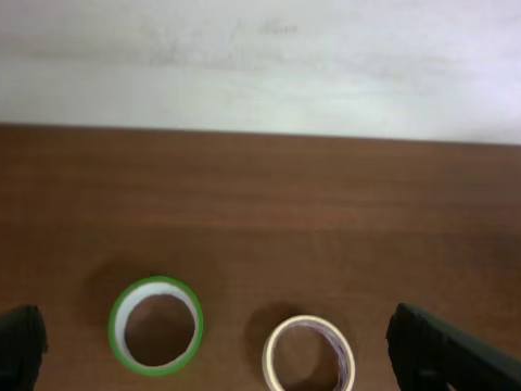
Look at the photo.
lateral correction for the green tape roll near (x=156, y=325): 6.8 centimeters to the left
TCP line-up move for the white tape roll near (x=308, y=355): 9.6 centimeters to the right, then 24.7 centimeters down
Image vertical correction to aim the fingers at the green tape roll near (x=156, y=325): Down
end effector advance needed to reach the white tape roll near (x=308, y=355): 19.3 centimeters
